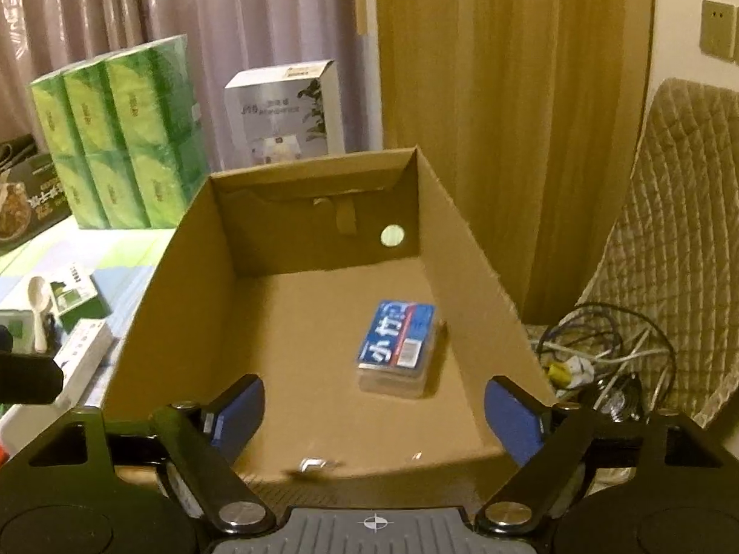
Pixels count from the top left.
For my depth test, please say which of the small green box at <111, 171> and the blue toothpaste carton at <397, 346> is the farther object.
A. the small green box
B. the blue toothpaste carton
A
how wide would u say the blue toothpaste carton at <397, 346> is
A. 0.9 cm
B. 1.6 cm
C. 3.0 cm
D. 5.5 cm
D
